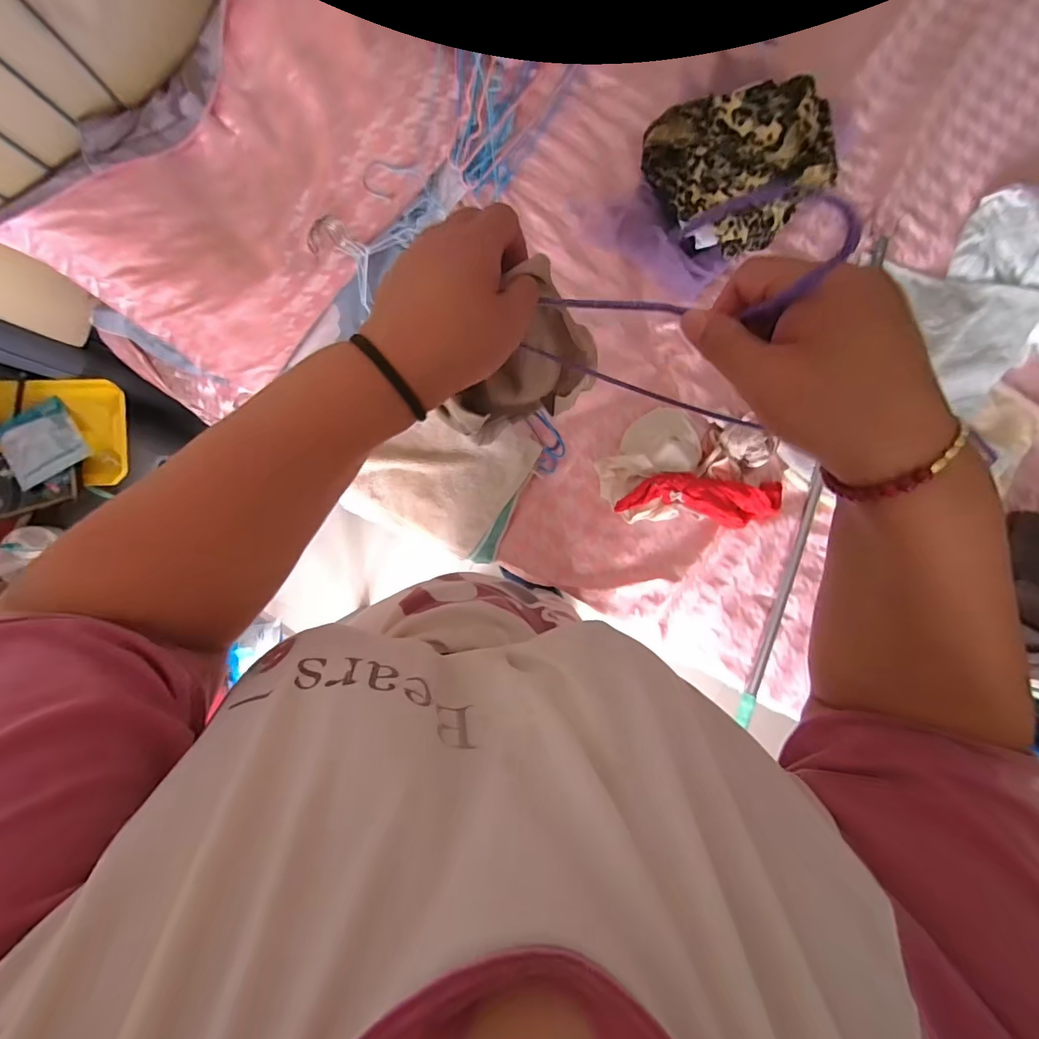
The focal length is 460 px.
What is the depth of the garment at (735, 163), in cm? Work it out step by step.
Edges: (645, 184), (834, 136)
Real span ≈ 31.0 cm
Apparent span = √((834 − 645)² + (184 − 136)²) = 195 px
Distance = focal length × real span / apparent span = 460 × 31.0 / 195 = 73.1 cm
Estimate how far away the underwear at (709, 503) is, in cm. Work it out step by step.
Edges: (625, 495), (779, 512)
Real span ≈ 27.8 cm
Apparent span = √((779 − 625)² + (512 − 495)²) = 155 px
Distance = focal length × real span / apparent span = 460 × 27.8 / 155 = 82.5 cm
